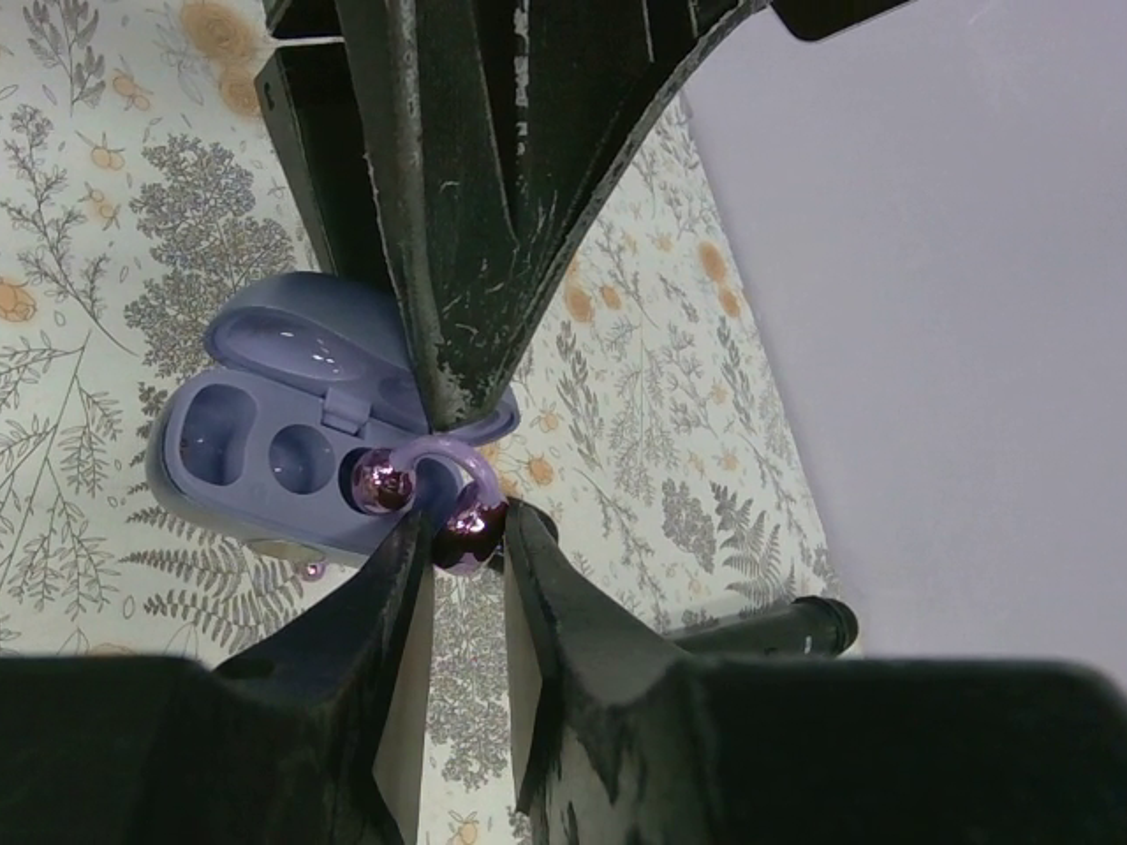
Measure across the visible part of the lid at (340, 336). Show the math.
Real span: about 2.3 cm
Endpoints: (310, 392), (368, 287)
Span in pixels = sqrt((368 - 310)^2 + (392 - 287)^2) = 120 px
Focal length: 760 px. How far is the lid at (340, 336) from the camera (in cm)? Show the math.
Distance from the camera = focal length * real span / span in pixels = 760 * 2.3 / 120 = 14.6 cm
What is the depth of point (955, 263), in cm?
57.7
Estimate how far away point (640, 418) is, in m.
0.565
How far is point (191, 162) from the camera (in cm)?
40.4
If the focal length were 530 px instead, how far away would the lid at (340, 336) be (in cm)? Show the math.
Distance from the camera = focal length * real span / span in pixels = 530 * 2.3 / 120 = 10.2 cm
